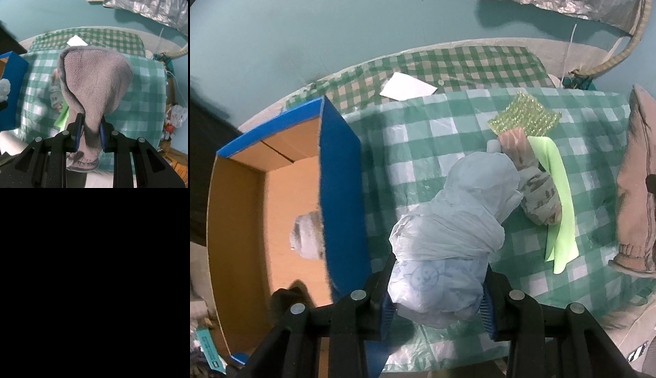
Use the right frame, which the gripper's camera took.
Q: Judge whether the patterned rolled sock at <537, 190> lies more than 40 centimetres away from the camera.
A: no
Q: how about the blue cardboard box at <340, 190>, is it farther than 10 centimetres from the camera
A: yes
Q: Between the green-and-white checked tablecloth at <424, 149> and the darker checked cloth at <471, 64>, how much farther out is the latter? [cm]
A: 43.7 centimetres
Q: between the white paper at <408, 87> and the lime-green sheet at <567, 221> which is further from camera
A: the white paper
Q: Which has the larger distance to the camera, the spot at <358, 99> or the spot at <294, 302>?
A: the spot at <358, 99>
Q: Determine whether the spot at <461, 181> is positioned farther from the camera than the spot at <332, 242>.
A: no
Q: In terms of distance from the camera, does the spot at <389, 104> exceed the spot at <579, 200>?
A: yes
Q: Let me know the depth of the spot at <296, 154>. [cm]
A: 27.8 centimetres
